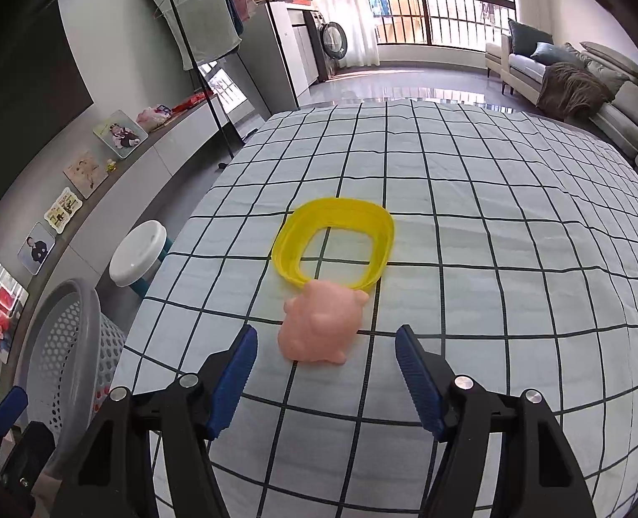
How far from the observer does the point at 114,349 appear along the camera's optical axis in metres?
0.207

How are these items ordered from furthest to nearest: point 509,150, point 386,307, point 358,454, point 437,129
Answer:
point 437,129, point 509,150, point 386,307, point 358,454

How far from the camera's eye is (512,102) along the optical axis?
4.656 feet

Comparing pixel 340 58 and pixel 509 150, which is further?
pixel 340 58

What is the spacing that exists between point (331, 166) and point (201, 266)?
0.150 m

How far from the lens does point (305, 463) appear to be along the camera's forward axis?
94 mm

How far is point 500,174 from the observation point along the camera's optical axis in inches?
7.34

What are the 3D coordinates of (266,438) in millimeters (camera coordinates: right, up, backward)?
(-28, -91, -105)

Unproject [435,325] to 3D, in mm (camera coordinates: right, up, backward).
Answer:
(63, -36, -125)

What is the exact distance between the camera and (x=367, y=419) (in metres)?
0.103

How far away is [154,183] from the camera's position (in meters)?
0.881

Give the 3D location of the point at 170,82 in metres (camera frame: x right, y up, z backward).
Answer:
(-0.880, 1.054, -1.052)

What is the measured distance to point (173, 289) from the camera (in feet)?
0.597

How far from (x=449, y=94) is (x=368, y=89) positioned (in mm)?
683

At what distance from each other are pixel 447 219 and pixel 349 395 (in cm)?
13.6

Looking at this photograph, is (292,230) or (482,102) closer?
(292,230)

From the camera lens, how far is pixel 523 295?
119mm

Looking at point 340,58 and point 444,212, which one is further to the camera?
point 340,58

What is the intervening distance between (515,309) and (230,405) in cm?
15.3

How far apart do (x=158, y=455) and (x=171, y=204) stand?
1.364m

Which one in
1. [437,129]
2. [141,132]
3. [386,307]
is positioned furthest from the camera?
[141,132]

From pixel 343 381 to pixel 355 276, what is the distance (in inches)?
2.53

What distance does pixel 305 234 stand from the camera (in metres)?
0.179
